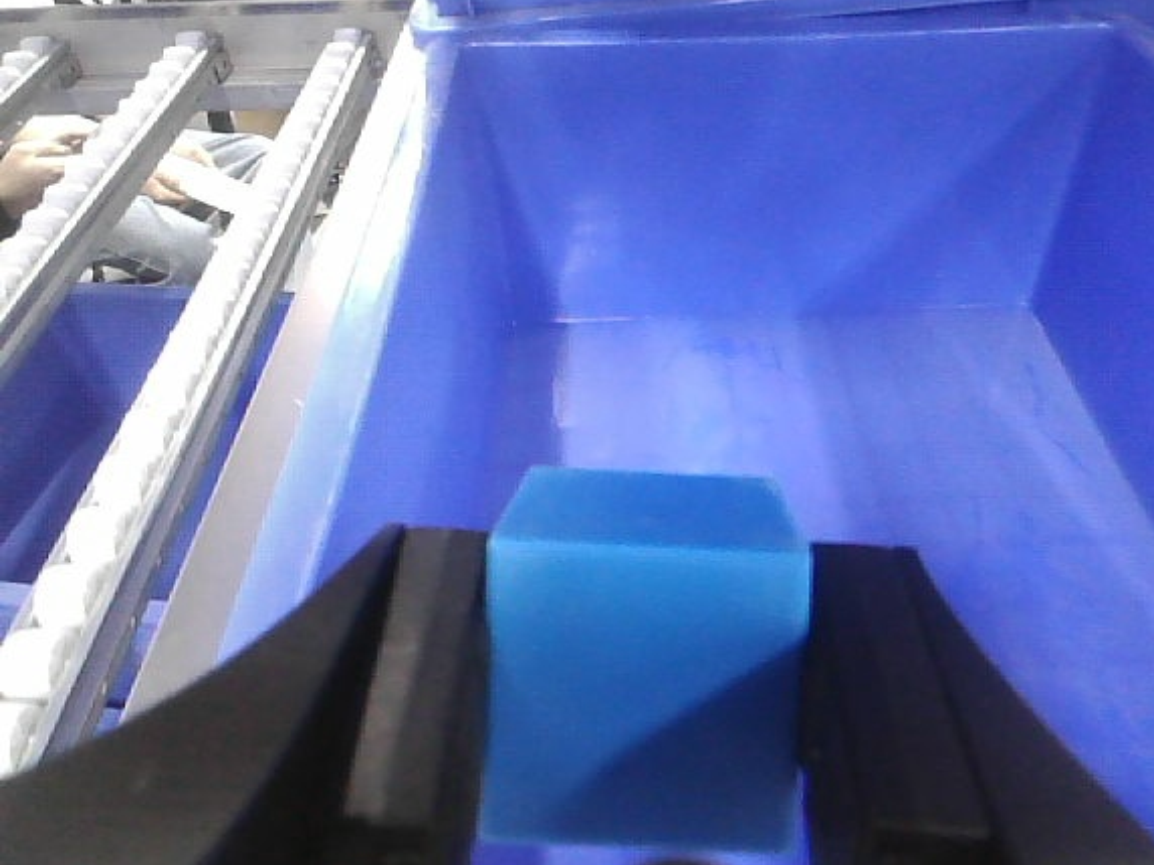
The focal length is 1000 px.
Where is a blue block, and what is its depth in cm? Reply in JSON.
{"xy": [652, 593], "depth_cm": 10.0}
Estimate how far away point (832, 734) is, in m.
0.09
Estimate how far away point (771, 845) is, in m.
0.11
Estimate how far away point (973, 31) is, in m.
0.49
